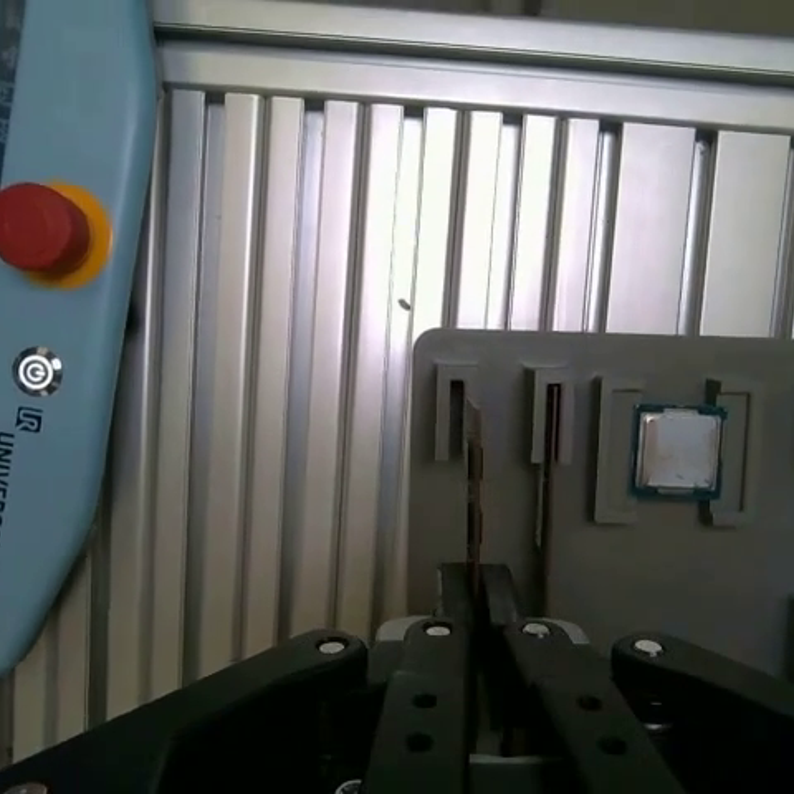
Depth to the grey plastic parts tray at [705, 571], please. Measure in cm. Its depth is about 26.9 cm.
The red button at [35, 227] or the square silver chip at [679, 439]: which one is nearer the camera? Should be the red button.
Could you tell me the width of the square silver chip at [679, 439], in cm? Maybe 3.2 cm.
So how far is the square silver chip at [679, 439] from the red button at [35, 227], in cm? Around 24.0 cm.
